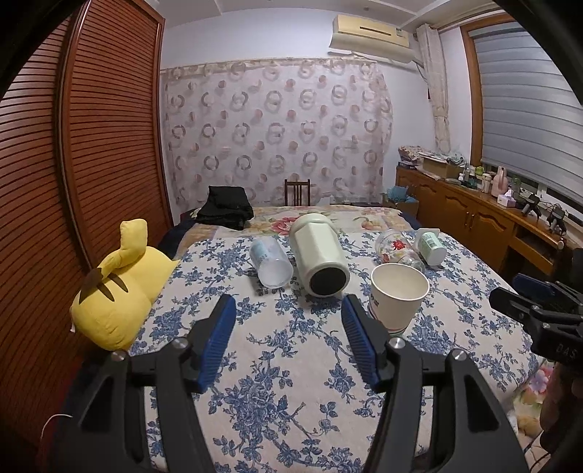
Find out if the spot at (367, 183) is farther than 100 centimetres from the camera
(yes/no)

Yes

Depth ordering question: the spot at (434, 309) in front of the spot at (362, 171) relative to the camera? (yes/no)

Yes

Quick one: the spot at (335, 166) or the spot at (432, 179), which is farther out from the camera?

The spot at (335, 166)

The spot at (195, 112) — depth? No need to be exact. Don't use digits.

One hundred seventy-five centimetres

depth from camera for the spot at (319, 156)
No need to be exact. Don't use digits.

Two hundred six centimetres

